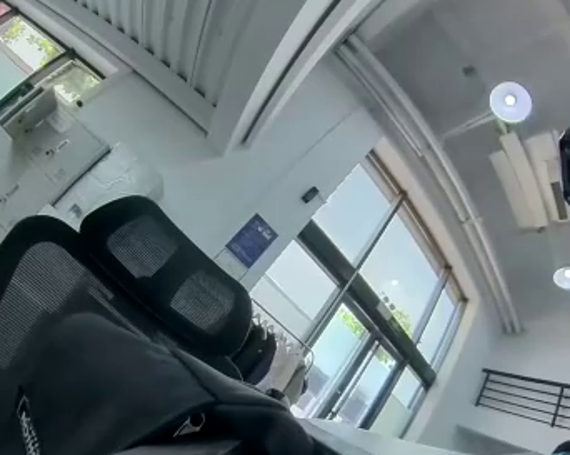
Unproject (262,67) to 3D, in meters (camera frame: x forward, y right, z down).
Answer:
(1.579, -0.132, -1.033)

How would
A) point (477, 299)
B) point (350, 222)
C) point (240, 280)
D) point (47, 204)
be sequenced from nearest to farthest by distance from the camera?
1. point (47, 204)
2. point (240, 280)
3. point (350, 222)
4. point (477, 299)

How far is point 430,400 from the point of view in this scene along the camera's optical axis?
3.25 metres

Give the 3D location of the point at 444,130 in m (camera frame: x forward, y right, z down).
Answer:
(3.523, 2.328, -1.544)

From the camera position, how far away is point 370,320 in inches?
125.94

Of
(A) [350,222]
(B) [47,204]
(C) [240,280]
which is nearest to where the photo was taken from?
(B) [47,204]

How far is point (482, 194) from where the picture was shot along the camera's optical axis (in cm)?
366.9

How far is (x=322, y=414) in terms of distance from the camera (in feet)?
8.29

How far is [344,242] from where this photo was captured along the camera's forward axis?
3.32 metres

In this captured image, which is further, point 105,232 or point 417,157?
point 417,157

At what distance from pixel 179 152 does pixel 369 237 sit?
2637mm

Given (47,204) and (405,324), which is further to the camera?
(405,324)

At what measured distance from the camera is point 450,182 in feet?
12.24

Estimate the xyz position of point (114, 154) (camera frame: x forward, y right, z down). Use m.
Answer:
(1.678, -1.220, -0.598)

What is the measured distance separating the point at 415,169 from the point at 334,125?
5.146 feet

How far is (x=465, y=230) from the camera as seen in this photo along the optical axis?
4.00 m

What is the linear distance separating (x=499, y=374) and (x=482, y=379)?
0.38 metres

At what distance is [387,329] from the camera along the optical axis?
3.30 metres

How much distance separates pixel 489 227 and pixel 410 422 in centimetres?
365.8

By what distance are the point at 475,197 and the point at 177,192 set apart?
14.396ft

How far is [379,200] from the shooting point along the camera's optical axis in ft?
12.68

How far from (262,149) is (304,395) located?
9.372 ft
